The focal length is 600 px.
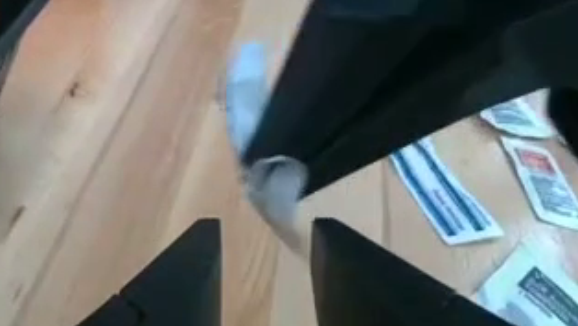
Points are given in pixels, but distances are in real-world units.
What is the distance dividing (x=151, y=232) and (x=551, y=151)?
25.5 cm

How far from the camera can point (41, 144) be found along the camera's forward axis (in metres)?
0.224

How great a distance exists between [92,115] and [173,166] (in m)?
0.042

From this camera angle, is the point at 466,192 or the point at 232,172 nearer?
the point at 232,172

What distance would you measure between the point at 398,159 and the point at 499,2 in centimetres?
18.7

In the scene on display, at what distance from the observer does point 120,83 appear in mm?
267

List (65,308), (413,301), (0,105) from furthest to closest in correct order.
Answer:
1. (0,105)
2. (65,308)
3. (413,301)

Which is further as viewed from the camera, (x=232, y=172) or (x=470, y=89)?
(x=232, y=172)

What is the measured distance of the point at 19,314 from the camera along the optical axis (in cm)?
17.4

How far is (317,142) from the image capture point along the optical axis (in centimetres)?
12.1

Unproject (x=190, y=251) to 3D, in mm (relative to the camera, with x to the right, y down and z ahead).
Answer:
(-15, 13, 88)

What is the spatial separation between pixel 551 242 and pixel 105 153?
0.703 ft

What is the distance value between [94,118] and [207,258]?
0.580ft

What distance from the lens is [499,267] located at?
273mm

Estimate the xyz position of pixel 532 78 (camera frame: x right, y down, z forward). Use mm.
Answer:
(49, -17, 126)

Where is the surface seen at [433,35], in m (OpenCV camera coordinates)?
(0.028, -0.025, 0.119)

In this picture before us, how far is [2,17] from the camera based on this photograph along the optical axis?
0.678ft

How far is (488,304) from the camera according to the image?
25.4 centimetres

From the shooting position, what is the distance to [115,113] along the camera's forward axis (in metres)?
0.253

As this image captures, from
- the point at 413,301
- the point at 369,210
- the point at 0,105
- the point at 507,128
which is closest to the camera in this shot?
the point at 413,301

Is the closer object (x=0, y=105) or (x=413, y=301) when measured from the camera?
(x=413, y=301)

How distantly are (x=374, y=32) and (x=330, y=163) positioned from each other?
0.027 m

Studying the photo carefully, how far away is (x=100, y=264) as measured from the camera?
0.647 feet
